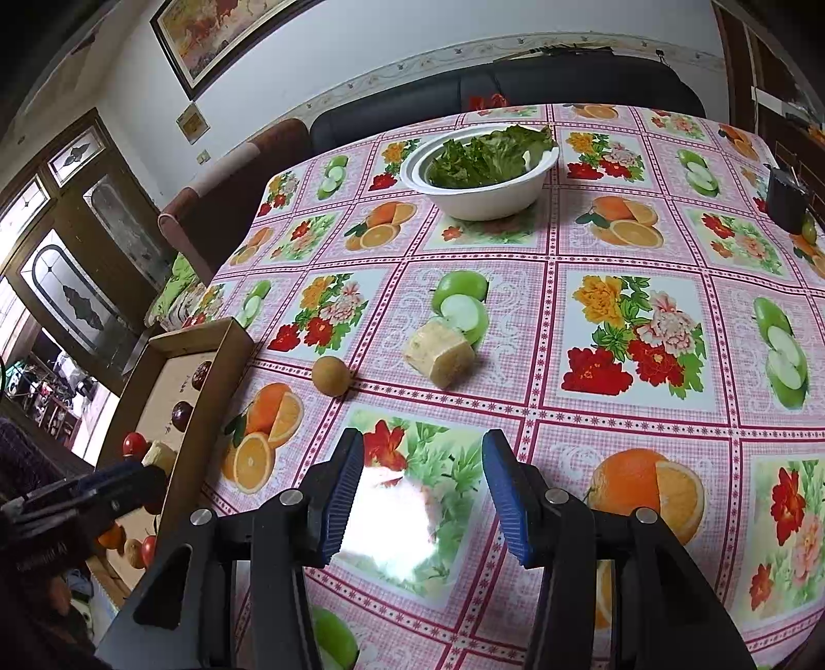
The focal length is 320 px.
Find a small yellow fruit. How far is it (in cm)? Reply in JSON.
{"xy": [330, 373], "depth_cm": 19.8}
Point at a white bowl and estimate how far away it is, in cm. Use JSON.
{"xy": [496, 201], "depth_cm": 22.6}
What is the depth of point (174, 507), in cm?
16.0
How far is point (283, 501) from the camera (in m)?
0.07
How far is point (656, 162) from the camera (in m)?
0.23
